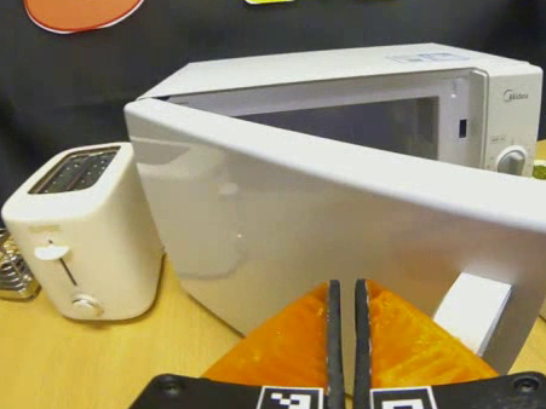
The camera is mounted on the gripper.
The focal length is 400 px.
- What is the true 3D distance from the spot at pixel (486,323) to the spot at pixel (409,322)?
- Close to 0.027 meters.
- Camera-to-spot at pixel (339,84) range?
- It's about 0.314 meters away.
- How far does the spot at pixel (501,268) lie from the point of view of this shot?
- That's 0.117 meters.
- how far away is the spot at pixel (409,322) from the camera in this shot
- 0.114 meters or so.
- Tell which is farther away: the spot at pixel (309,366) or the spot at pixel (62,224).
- The spot at pixel (62,224) is the more distant one.
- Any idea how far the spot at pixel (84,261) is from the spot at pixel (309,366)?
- Around 0.296 meters.
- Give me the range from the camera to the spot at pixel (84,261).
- 0.330 meters.
